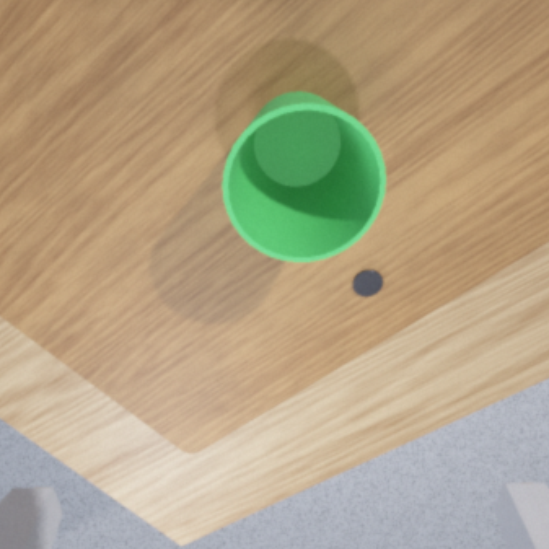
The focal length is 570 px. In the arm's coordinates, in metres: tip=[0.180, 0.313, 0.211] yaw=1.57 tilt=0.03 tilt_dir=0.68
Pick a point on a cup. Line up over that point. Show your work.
Cup: pixel (303, 180)
Where the gripper would land: (266, 115)
Offset right in the picture ≈ 0.024 m
Offset up in the picture ≈ -0.048 m
Picture right, in the arm's axes = (cos(yaw), sin(yaw)) = (cos(1.57), sin(1.57)) = (0.001, 1.000)
Picture up, in the arm's axes = (-sin(yaw), cos(yaw)) = (-1.000, 0.001)
Move = offset right × picture right + offset up × picture up = 0.024 × (0.001, 1.000) + (-0.048) × (-1.000, 0.001) = (0.048, 0.024) m
Target = tip + move = (0.180, 0.313) + (0.048, 0.024) = (0.228, 0.337) m
Length of the move = √(0.048² + 0.024²) = 0.054 m
Lined up already (within 0.02 m)? 0.054 ≥ 0.02, so no
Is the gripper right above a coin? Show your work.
Coin: pixel (367, 282)
Where the gripper would land: (266, 115)
Offset right in the picture ≈ 0.072 m
Offset up in the picture ≈ -0.127 m
Picture right, in the arm's axes = (cos(yaw), sin(yaw)) = (cos(1.57), sin(1.57)) = (0.001, 1.000)
Picture up, in the arm's axes = (-sin(yaw), cos(yaw)) = (-1.000, 0.001)
Move = offset right × picture right + offset up × picture up = 0.072 × (0.001, 1.000) + (-0.127) × (-1.000, 0.001) = (0.127, 0.072) m
Target = tip + move = (0.180, 0.313) + (0.127, 0.072) = (0.307, 0.385) m
Length of the move = √(0.127² + 0.072²) = 0.146 m
Lined up (within 0.02 m)? 0.146 ≥ 0.02, so no
